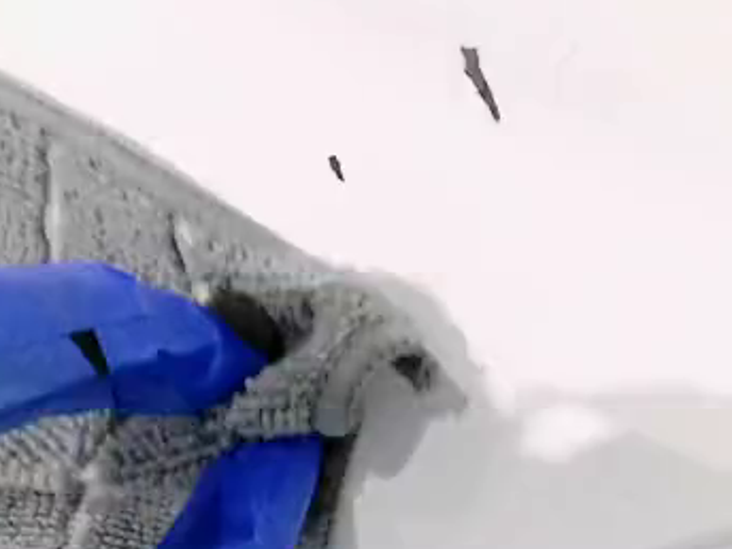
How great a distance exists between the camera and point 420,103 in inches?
5.00

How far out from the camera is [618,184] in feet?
0.390

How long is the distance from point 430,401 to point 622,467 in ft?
0.093

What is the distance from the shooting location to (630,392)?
0.126 m

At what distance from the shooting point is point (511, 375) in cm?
13.2

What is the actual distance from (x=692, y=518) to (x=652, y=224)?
41mm

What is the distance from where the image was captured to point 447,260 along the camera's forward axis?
0.131 m

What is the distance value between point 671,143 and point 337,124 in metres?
0.044

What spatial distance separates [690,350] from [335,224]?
51 mm

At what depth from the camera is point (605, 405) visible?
12.8cm

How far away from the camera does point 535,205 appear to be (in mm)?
124

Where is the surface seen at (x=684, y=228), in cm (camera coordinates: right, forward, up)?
(3.9, 11.7, 0.6)

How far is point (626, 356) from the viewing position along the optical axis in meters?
0.125

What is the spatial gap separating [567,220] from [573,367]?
0.020 metres

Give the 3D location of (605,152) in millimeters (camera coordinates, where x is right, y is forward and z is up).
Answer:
(29, 118, 15)

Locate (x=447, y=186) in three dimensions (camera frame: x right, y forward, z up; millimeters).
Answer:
(11, 128, 12)

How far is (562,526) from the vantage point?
0.443 ft
